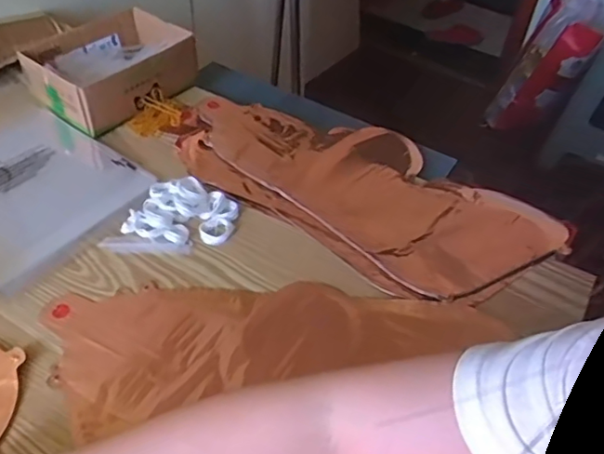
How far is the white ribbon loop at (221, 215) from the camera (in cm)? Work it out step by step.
Endpoints: (226, 195), (206, 244)
Physical size ≈ 5.6 cm
Size in the image = √((226 - 206)² + (244 - 195)²) = 53 px
Focal length ≈ 580 px
Depth = focal length · physical size / size in the image = 580 · 5.6 / 53 = 61.3 cm
